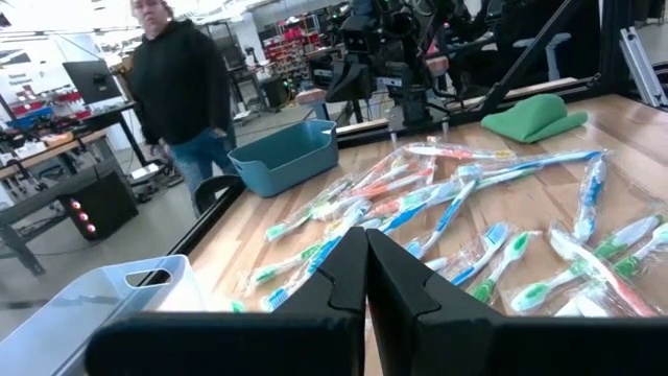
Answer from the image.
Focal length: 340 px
(1) gap between jaw tips and the toothbrush seen at (516, 249)?
A. 26.8 centimetres B. 12.9 centimetres
Solution: A. 26.8 centimetres
